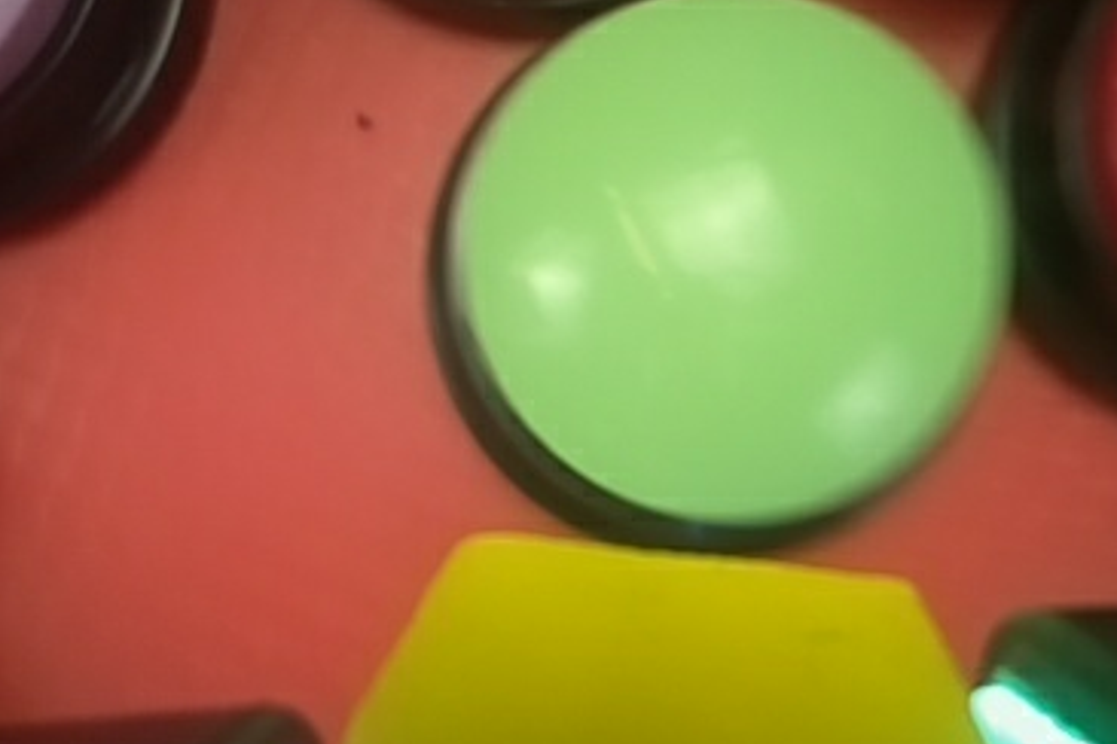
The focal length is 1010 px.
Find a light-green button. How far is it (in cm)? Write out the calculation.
Location: (727, 239)
Endpoints: (540, 62), (926, 448)
Span in pixels = sqrt((926 - 540)^2 + (448 - 62)^2) = 546 px
Real span ≈ 7.3 cm
Depth = focal length * real span / span in pixels = 1010 * 7.3 / 546 = 13.5 cm
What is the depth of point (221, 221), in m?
0.162
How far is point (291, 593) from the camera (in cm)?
16.1
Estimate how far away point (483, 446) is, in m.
0.159
